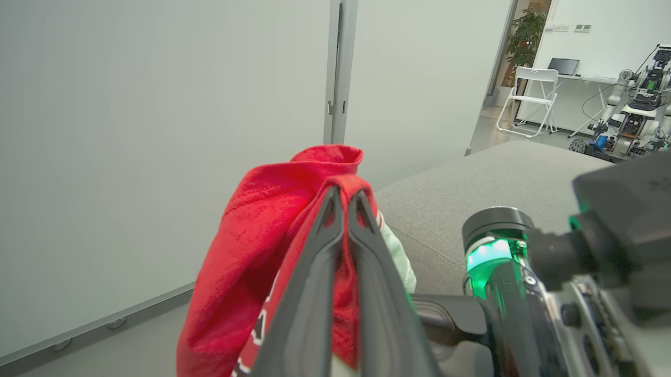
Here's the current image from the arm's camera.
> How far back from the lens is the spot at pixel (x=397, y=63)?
about 809 mm
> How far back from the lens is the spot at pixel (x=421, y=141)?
about 1080 mm
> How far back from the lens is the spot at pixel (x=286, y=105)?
about 619 mm
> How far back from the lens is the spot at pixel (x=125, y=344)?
about 556 mm
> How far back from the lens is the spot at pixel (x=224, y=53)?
about 486 mm
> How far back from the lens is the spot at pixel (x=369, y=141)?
about 864 mm
